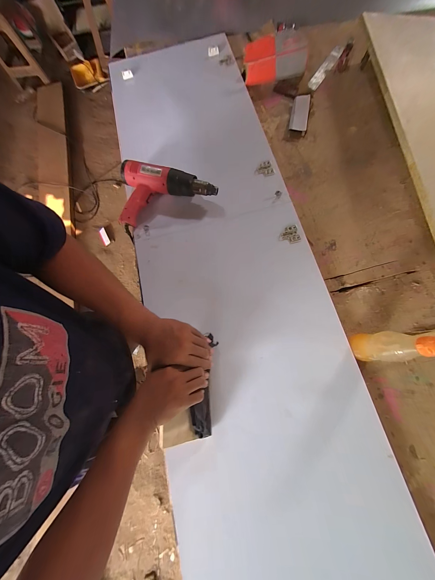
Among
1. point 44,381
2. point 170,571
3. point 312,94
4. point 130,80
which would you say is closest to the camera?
point 44,381

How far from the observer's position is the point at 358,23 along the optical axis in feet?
2.479

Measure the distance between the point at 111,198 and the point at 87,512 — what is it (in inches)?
77.59

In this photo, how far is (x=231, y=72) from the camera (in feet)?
2.536

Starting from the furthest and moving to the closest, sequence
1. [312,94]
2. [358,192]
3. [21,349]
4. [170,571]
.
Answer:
[170,571]
[312,94]
[358,192]
[21,349]

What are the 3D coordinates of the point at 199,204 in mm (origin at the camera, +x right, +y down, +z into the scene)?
(-53, -252, 622)

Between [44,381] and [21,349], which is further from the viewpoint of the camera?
[44,381]

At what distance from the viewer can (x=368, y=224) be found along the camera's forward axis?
595 mm

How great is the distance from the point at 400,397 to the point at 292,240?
17.43 inches

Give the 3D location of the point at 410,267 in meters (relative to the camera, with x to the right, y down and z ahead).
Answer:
(0.512, -0.060, 0.558)

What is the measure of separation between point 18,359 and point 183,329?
0.248 meters

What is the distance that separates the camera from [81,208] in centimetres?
180.0

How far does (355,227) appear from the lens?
596 millimetres

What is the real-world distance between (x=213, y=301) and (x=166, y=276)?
149mm

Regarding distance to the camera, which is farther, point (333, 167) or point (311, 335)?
point (333, 167)

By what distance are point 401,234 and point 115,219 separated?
1.816 m

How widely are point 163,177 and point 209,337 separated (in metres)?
0.451

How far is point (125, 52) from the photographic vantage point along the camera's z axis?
0.906m

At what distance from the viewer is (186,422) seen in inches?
16.90

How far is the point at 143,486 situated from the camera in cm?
119.0

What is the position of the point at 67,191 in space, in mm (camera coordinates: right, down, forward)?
(-1318, -860, 1842)

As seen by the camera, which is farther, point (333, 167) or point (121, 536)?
point (121, 536)

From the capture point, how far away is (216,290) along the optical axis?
595mm
